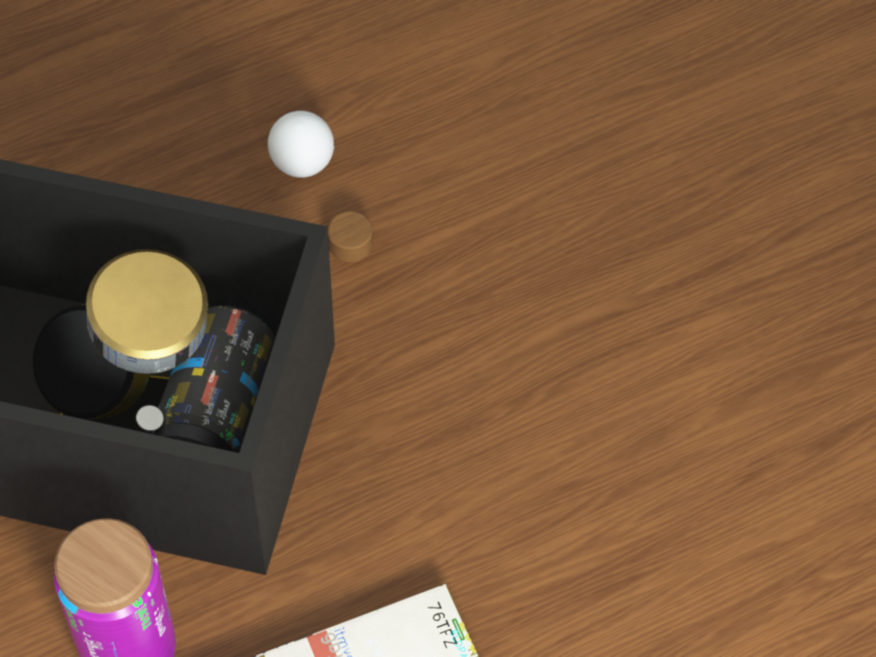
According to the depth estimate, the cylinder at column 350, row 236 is 173 cm from the camera.
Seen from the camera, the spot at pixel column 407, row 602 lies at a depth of 157 cm.
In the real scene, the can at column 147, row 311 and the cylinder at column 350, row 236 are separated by 24 cm, point to point.
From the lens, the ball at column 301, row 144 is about 174 cm away.
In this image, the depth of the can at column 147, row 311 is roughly 154 cm.
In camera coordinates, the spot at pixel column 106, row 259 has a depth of 165 cm.
